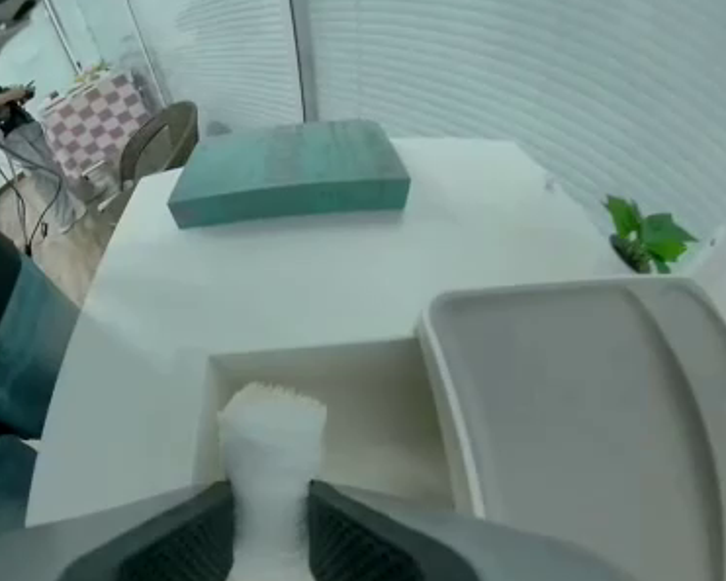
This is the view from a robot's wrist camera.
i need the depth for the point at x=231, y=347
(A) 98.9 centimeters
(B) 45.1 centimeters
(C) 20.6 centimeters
C

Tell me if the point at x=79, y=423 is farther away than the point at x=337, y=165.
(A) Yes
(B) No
B

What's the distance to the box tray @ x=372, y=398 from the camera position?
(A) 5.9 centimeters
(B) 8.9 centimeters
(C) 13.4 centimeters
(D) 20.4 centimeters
D

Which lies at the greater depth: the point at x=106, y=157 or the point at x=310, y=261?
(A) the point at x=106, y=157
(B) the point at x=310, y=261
A

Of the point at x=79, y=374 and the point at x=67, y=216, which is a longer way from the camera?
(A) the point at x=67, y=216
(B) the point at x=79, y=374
A

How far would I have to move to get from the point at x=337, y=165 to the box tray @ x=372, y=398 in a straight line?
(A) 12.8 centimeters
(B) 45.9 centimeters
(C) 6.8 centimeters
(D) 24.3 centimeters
D

